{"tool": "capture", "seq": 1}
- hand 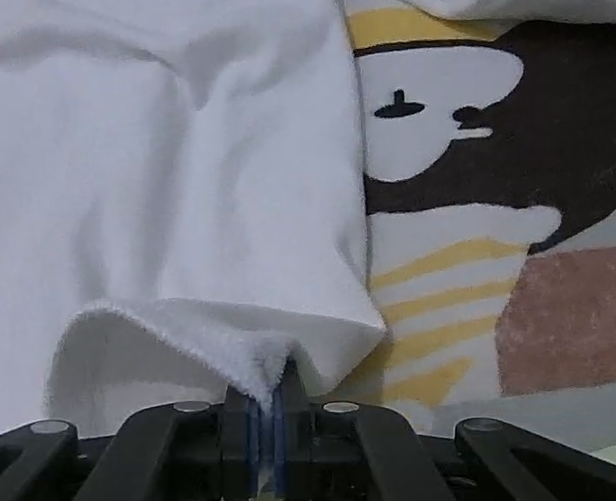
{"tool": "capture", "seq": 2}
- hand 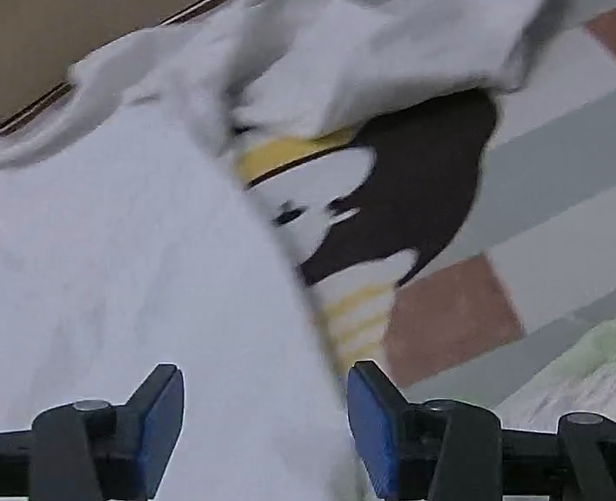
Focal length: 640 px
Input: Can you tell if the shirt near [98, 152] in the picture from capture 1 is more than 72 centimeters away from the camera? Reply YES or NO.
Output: NO
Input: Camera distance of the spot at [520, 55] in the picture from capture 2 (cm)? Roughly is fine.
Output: Roughly 40 centimeters.
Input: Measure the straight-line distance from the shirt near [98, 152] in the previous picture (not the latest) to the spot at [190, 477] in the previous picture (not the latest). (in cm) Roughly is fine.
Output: approx 27 centimeters
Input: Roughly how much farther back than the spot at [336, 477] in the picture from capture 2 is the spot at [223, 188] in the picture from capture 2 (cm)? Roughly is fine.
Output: I'd say 15 centimeters.
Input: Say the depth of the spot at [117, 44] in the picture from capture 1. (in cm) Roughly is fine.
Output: Looks like 37 centimeters.
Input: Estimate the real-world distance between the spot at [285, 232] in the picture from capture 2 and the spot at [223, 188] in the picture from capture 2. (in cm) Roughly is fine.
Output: Looks like 6 centimeters.
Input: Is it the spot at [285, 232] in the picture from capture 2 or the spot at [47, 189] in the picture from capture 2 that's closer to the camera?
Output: The spot at [285, 232] in the picture from capture 2 is nearer the lens.
